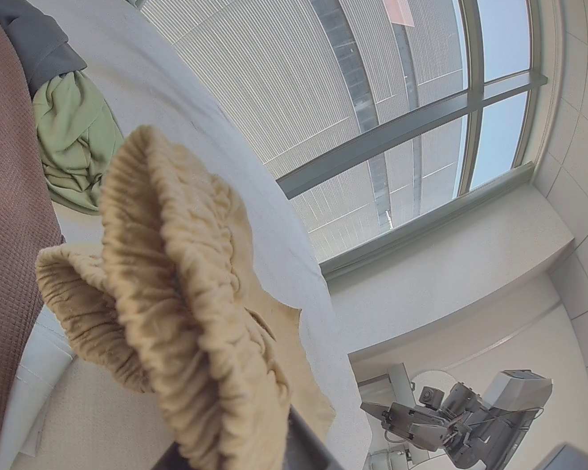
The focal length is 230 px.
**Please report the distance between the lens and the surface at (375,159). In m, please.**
approximately 1.64 metres

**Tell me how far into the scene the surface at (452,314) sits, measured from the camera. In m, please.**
approximately 1.85 metres

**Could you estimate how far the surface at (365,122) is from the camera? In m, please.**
approximately 1.48 metres

